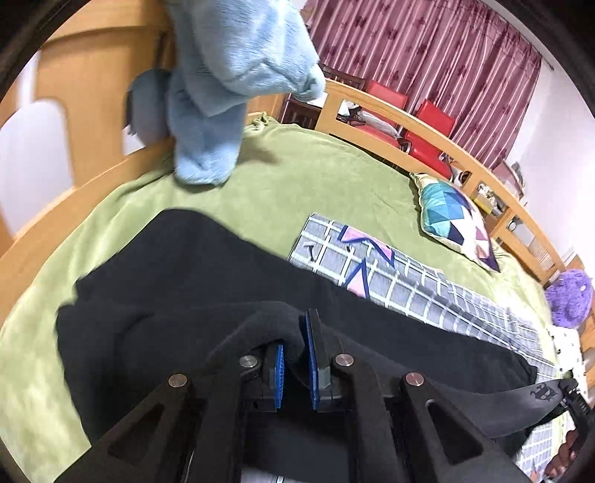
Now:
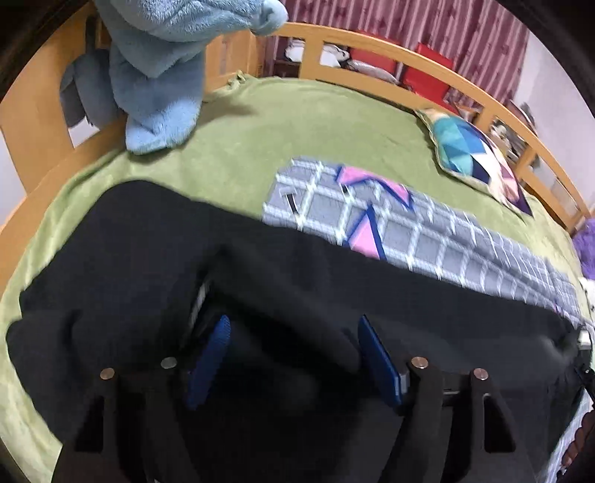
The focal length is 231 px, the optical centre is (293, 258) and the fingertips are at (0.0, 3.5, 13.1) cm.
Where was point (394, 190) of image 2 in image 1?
[381, 249]
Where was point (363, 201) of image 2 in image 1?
[359, 257]
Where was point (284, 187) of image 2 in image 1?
[307, 241]
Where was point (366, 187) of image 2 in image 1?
[361, 244]
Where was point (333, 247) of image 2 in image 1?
[336, 287]
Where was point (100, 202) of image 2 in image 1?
[159, 220]
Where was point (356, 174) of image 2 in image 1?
[356, 233]
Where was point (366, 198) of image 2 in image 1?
[361, 254]
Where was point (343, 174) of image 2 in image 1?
[346, 233]
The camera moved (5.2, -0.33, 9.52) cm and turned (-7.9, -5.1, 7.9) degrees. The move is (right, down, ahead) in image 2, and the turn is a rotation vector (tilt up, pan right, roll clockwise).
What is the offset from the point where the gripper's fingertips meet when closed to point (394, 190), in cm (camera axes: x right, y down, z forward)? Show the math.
Match in image 1: (381, 249)
Lens distortion: too large to triangulate
Depth by eye ≈ 27.6 cm
Right of the camera ≈ 13.4 cm
Down from the camera ≈ -9.1 cm
From the fingertips = (right, down, depth) - fingertips = (13.4, -9.1, 27.6) - (0.0, 3.5, 13.1) = (13.4, -12.6, 14.5) cm
Is that point where the fingertips would close? no
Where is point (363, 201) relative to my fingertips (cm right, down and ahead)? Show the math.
Match in image 1: (359, 257)
Lens distortion: too large to triangulate
Depth by eye ≈ 24.0 cm
Right of the camera ≈ 7.8 cm
Down from the camera ≈ -6.4 cm
From the fingertips = (right, down, depth) - fingertips = (7.8, -6.4, 24.0) - (0.0, 3.5, 13.1) = (7.8, -9.9, 10.9) cm
Is that point where the fingertips would close? no
